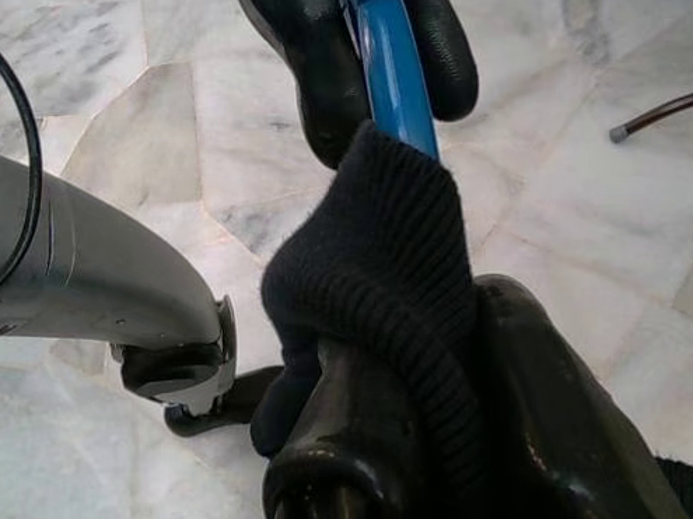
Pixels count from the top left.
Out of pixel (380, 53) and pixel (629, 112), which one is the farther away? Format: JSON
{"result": "pixel (629, 112)"}

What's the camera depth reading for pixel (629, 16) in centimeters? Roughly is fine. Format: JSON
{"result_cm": 107}

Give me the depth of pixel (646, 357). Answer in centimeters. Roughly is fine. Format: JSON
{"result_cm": 78}

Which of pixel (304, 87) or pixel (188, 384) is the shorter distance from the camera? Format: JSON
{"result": "pixel (304, 87)"}

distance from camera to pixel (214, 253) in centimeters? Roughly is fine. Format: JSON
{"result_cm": 91}

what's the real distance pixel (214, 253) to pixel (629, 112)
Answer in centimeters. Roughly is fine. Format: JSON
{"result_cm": 75}

